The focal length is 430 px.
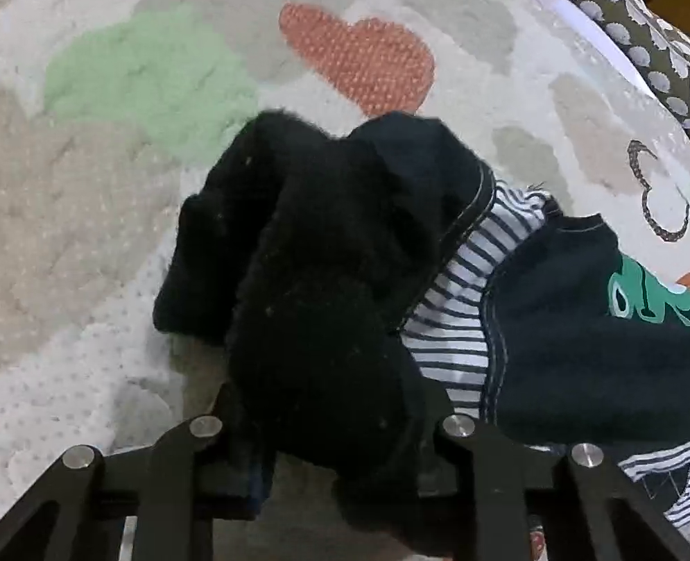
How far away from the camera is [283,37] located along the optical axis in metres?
0.180

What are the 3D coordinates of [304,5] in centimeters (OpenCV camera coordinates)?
(-2.1, -14.7, 19.4)

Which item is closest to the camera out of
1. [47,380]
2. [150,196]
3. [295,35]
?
[47,380]

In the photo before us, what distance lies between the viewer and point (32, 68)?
4.77 inches

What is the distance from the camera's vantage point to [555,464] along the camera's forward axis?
0.242 ft

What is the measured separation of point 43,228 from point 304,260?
9.5 cm

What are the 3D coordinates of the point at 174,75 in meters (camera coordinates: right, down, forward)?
(-0.070, -0.082, 0.149)

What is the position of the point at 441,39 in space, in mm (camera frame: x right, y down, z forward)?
(63, -150, 234)

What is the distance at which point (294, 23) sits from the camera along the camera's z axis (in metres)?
0.186

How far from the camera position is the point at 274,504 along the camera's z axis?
4.71 inches

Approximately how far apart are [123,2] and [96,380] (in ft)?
0.547

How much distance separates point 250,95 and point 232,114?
14 millimetres

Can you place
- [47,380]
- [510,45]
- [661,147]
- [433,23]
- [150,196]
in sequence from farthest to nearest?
1. [661,147]
2. [510,45]
3. [433,23]
4. [150,196]
5. [47,380]

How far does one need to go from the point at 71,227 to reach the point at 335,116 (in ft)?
0.390

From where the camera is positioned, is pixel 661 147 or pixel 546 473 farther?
pixel 661 147

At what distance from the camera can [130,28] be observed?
146mm

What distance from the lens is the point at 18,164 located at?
0.112m

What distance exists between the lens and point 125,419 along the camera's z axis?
0.109 meters

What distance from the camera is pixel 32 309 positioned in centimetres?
10.4

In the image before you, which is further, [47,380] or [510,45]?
[510,45]

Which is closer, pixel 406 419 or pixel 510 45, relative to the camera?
pixel 406 419

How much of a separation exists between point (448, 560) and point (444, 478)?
0.325 feet

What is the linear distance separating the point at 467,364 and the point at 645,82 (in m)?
0.564
